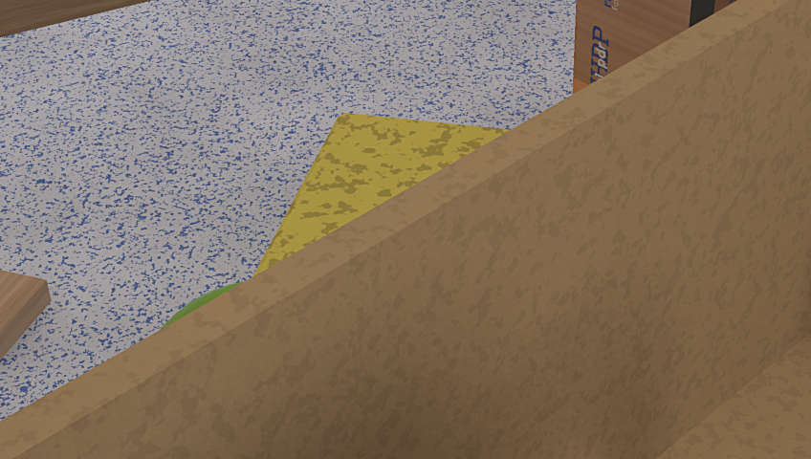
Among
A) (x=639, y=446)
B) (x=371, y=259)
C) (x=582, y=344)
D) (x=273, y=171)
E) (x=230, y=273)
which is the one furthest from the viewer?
(x=273, y=171)

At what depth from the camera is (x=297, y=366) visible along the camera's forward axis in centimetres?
25.5

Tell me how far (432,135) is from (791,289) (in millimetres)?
115

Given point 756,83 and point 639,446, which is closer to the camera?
point 756,83

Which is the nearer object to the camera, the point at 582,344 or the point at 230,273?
the point at 582,344

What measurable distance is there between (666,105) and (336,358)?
93mm

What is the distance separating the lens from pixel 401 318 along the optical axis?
271mm

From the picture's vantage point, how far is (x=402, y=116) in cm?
51.7

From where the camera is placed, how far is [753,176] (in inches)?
13.64

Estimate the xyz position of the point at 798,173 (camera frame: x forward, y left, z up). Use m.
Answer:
(0.363, -0.097, 0.014)

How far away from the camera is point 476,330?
0.953 ft

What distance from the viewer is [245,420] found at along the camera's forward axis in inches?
9.89

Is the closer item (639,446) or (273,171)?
(639,446)

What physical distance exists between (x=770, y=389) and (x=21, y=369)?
0.681 feet

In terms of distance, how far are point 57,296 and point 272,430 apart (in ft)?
0.659

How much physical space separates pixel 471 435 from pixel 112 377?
0.098 metres

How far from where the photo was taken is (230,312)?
0.243m

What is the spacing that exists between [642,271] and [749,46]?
55mm

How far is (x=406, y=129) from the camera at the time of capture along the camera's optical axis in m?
0.441

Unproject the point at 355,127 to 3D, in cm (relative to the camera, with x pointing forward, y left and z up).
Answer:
(44.3, 1.5, 3.1)

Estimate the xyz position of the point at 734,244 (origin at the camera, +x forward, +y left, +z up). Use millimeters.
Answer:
(355, -80, -4)

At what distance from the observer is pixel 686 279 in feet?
1.130

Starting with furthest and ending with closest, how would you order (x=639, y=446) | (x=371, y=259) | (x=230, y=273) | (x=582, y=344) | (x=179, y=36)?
(x=179, y=36)
(x=230, y=273)
(x=639, y=446)
(x=582, y=344)
(x=371, y=259)
